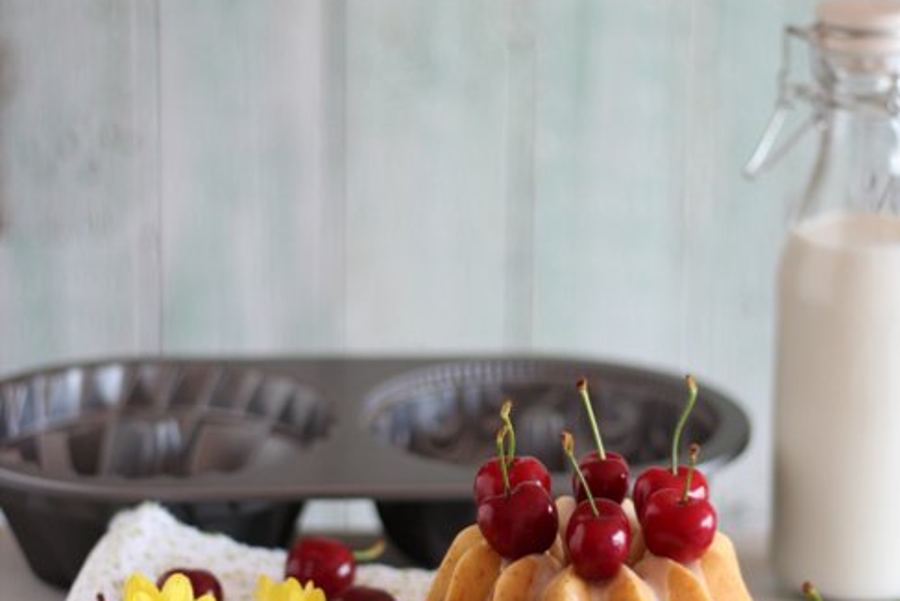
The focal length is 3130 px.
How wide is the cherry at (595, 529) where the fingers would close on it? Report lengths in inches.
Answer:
0.7 inches
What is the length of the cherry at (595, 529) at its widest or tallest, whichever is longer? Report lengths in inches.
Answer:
1.7 inches
